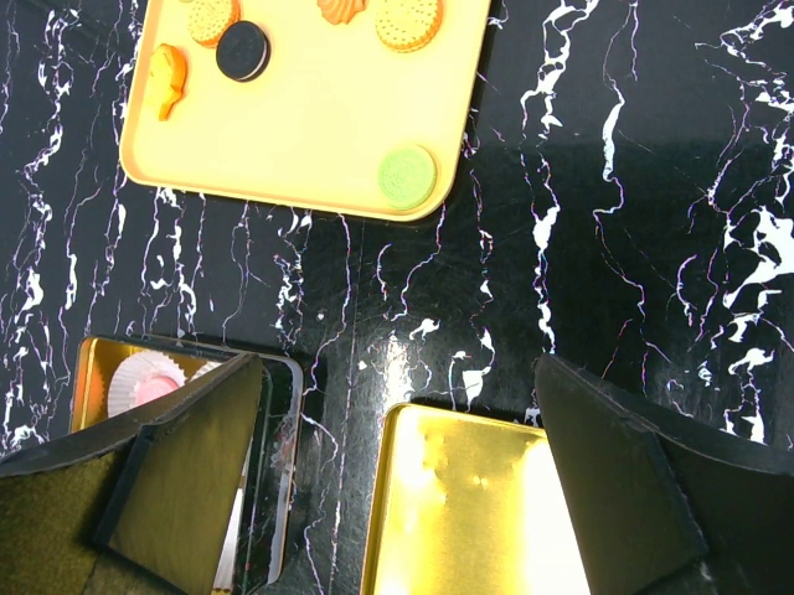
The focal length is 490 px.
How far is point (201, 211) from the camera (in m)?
0.407
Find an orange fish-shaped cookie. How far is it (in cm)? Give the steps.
Position in the image: (166, 65)
Edges: (159, 119), (171, 46)
Span in pixels = √((171 - 159)² + (119 - 46)²) = 74 px
Physical span ≈ 6.1 cm
Distance = focal length × physical span / span in pixels = 490 × 6.1 / 74 = 40.4 cm
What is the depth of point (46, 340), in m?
0.464
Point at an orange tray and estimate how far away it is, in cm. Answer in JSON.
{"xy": [299, 135], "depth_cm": 37.5}
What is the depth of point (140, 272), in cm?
42.7
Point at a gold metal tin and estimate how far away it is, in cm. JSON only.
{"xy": [469, 520], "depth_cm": 31.6}
